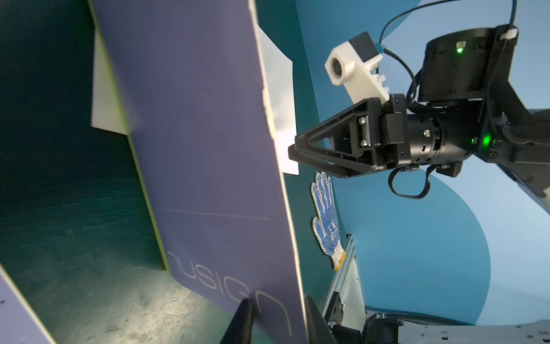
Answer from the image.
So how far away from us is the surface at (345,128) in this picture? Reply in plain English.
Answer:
The surface at (345,128) appears at a camera distance of 219 millimetres.
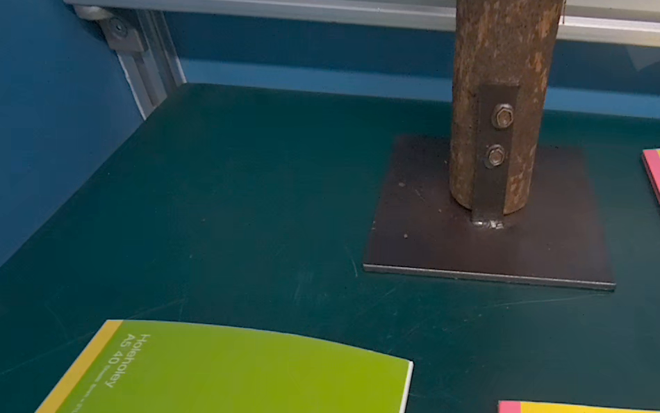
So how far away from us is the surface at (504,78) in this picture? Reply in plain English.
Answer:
The surface at (504,78) appears at a camera distance of 228 millimetres.
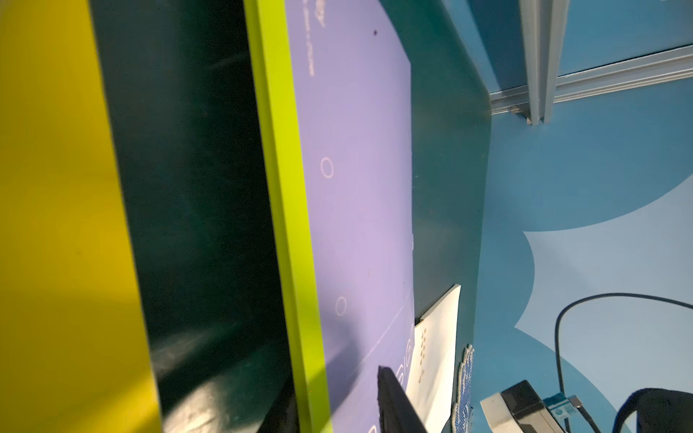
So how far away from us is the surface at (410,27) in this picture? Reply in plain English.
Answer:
The surface at (410,27) appears at a camera distance of 181 millimetres.
